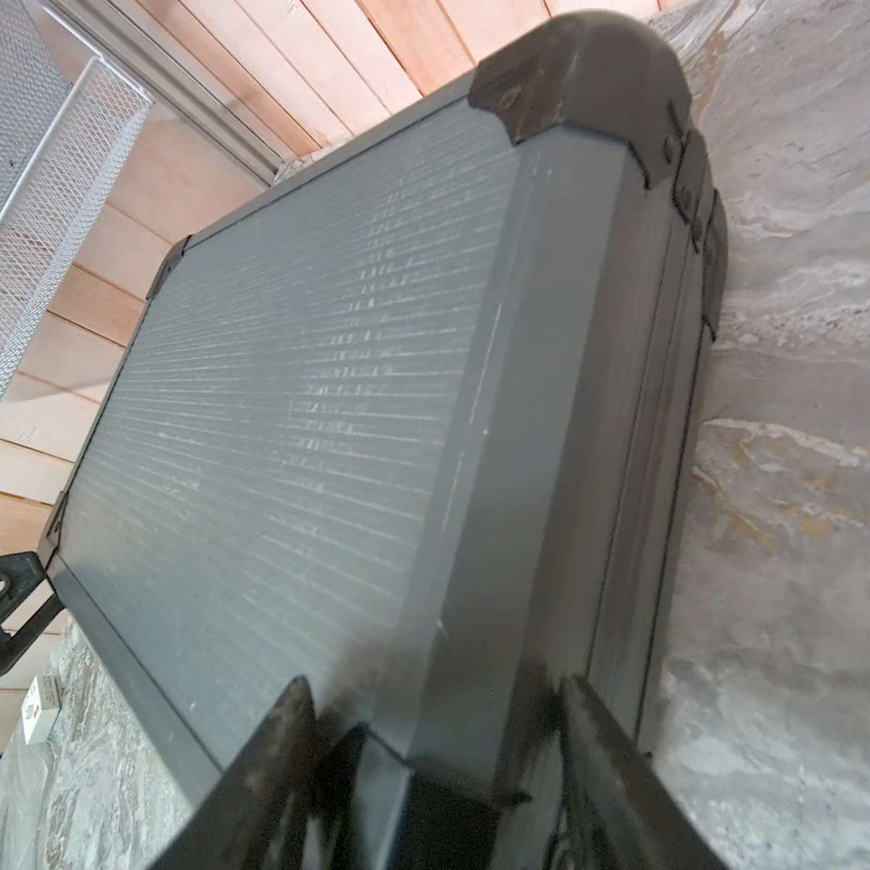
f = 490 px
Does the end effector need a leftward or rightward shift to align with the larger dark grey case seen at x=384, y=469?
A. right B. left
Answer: B
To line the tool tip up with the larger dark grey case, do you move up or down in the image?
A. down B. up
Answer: B
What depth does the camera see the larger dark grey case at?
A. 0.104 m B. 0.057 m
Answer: A
